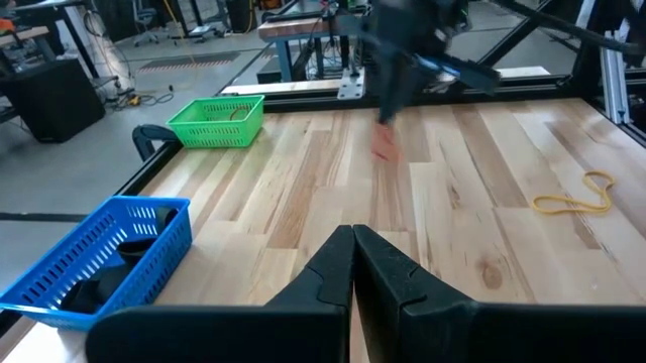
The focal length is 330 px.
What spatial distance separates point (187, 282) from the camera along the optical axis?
0.347m

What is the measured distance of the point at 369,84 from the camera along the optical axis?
666 mm

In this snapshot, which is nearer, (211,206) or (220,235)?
(220,235)

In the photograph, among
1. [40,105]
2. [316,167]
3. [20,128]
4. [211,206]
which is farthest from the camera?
[20,128]

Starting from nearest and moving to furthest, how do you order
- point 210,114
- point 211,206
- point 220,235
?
point 220,235 → point 211,206 → point 210,114

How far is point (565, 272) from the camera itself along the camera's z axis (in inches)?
11.94

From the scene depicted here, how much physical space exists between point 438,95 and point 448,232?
35.2 cm

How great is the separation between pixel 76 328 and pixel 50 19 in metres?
4.278

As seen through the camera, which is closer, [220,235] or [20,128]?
[220,235]

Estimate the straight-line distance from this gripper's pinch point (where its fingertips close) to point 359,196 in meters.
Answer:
0.324

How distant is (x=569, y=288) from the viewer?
0.290m

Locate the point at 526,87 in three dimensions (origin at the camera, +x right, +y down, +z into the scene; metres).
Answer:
(0.373, -0.180, 0.600)

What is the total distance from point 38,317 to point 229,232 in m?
0.187

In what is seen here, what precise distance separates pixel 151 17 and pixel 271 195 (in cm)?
611.2

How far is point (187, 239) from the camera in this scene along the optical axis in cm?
38.2

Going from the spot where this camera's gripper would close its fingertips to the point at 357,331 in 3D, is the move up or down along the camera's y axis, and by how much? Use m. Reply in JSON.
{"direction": "down", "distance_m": 0.108}

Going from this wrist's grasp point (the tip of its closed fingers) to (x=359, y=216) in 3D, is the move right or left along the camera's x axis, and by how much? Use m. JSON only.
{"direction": "right", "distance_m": 0.032}

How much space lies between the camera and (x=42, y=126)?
9.380ft

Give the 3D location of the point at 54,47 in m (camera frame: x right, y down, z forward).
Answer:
(-2.835, -1.428, 3.381)

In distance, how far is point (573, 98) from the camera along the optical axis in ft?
1.915

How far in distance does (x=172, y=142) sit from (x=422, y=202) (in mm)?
452

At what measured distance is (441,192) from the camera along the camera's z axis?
420 mm

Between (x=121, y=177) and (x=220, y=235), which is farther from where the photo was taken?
(x=121, y=177)

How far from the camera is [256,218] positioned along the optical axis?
0.422 m

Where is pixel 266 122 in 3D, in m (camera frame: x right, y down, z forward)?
(-0.116, -0.124, 0.654)

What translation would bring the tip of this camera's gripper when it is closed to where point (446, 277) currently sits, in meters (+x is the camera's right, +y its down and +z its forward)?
(0.107, 0.071, 0.205)

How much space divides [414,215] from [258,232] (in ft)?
0.620
